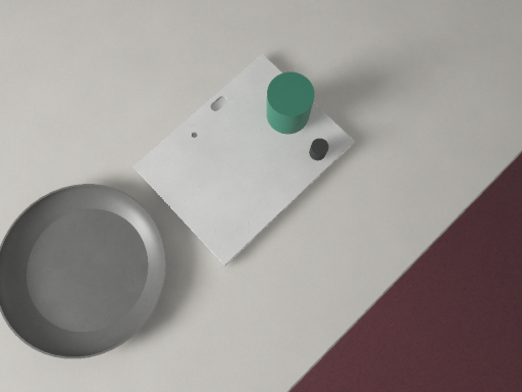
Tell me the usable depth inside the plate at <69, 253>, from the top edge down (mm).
17 mm
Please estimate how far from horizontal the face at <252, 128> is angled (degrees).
0°
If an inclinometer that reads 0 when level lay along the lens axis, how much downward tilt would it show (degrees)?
78°
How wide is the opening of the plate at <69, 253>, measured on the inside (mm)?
166 mm
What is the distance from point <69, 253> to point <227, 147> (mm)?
197 mm
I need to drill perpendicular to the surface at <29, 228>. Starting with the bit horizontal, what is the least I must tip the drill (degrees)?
58°
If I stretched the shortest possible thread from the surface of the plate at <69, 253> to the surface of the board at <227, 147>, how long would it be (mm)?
20 mm
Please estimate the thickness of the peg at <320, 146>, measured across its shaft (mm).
18 mm
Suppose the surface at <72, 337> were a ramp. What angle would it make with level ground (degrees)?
24°
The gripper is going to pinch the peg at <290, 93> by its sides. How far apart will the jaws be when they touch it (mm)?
47 mm
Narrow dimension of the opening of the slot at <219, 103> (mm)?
11 mm
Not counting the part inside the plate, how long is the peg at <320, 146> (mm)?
20 mm
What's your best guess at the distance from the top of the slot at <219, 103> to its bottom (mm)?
5 mm
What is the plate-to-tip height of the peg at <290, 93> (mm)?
49 mm
